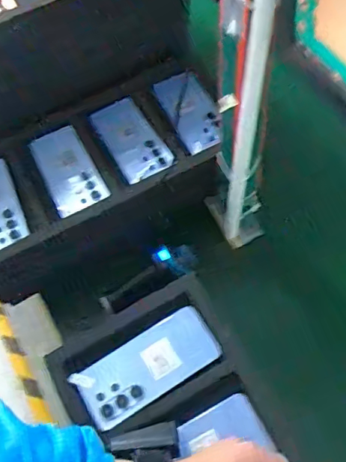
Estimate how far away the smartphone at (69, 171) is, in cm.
80.8
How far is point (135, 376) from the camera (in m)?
0.621
